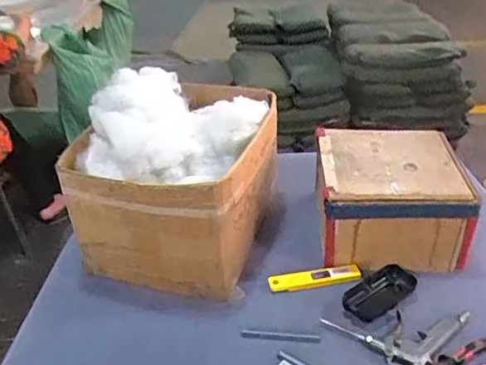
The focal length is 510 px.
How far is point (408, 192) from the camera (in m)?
0.738
